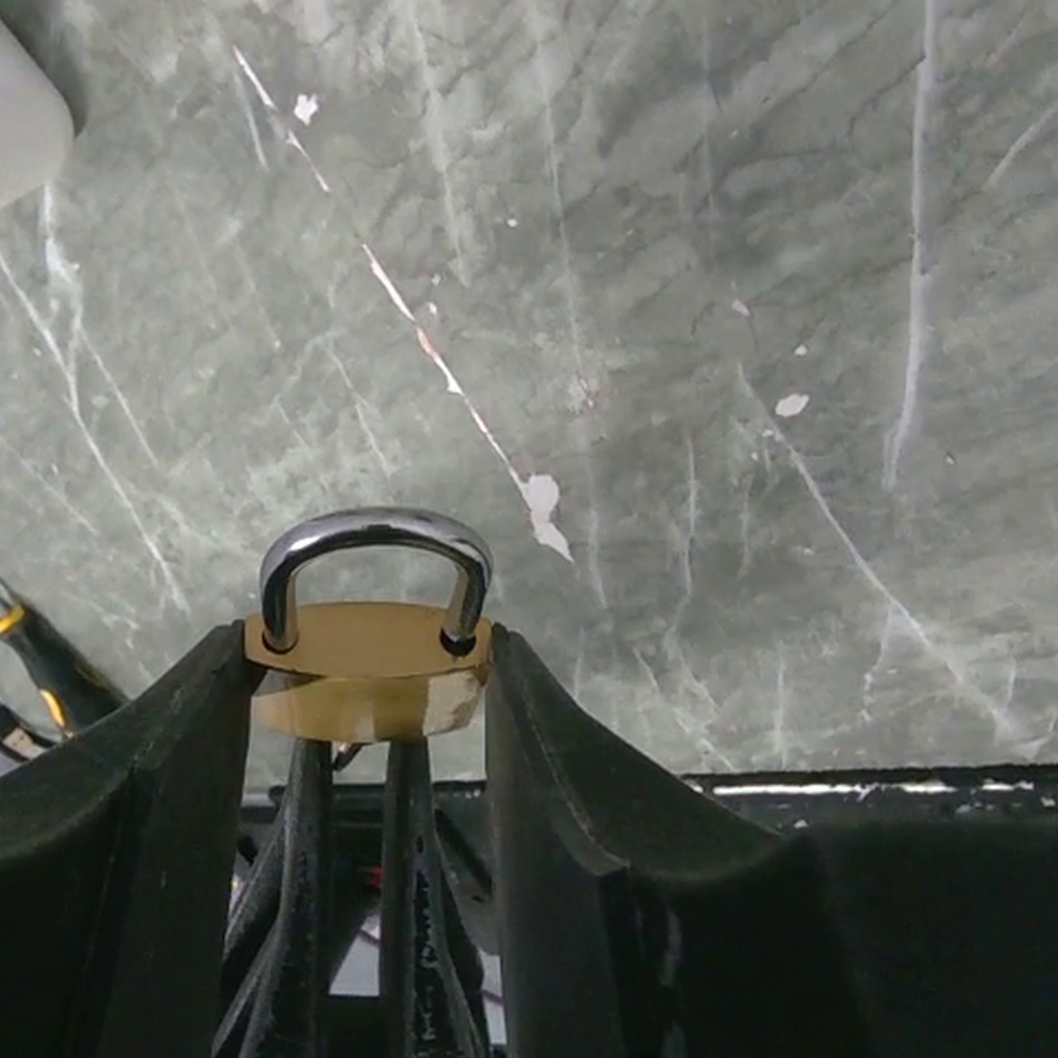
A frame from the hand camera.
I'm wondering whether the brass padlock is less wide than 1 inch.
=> no
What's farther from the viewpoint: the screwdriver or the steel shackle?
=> screwdriver
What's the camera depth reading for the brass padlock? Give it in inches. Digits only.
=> 5.5
